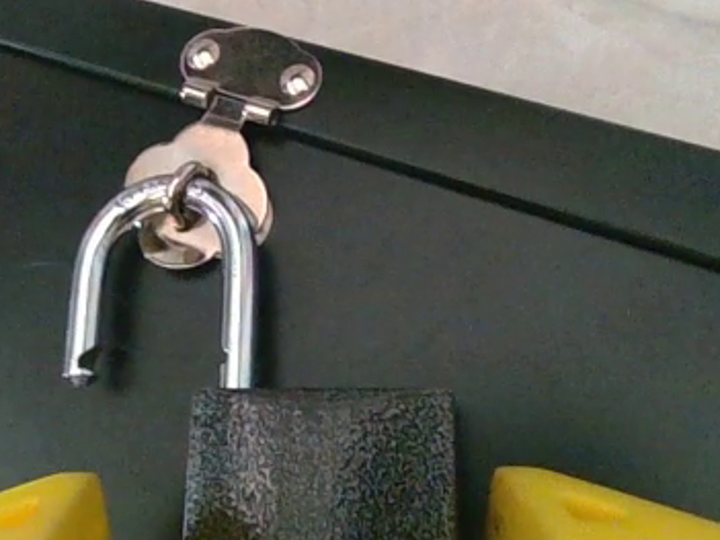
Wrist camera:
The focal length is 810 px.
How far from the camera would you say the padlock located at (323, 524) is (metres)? approx. 0.084 meters
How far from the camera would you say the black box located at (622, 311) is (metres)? approx. 0.108 meters
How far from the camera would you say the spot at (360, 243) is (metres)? approx. 0.115 meters
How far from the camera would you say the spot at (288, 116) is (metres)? approx. 0.119 meters
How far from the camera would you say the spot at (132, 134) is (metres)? approx. 0.126 meters
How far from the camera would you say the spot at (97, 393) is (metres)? approx. 0.114 meters
